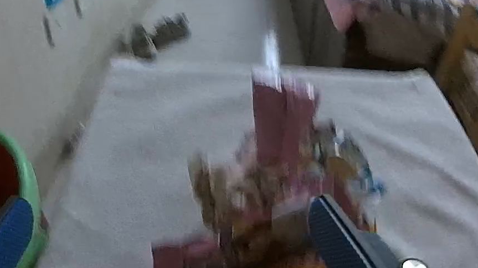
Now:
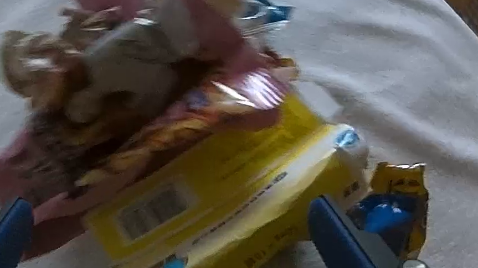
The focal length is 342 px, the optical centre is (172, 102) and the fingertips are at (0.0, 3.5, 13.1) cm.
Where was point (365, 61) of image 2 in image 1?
[421, 237]
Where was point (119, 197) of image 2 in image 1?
out of view
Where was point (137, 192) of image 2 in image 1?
out of view
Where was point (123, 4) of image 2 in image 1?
[288, 163]
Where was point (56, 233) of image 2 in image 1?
out of view
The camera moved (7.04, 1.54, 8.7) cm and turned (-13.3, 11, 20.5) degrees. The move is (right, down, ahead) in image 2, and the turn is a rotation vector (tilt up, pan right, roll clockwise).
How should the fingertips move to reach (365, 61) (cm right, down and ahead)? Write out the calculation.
Same point in image 1: (421, 237)
Lens distortion: too large to triangulate
Depth by eye ≈ 23.9 cm
Right of the camera ≈ 15.4 cm
Down from the camera ≈ -3.3 cm
From the fingertips = (right, down, depth) - fingertips = (15.4, -3.3, 23.9) - (0.0, 3.5, 13.1) = (15.4, -6.8, 10.8) cm
Is that point where the fingertips would close? no
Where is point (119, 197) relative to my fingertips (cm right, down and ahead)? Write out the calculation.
Same point in image 1: out of view, so can't triangulate
Depth by eye ≈ 13.6 cm
Right of the camera ≈ -2.2 cm
Down from the camera ≈ 3.9 cm
From the fingertips = (right, down, depth) - fingertips = (-2.2, 3.9, 13.6) - (0.0, 3.5, 13.1) = (-2.2, 0.4, 0.5) cm
Is that point where the fingertips would close? maybe
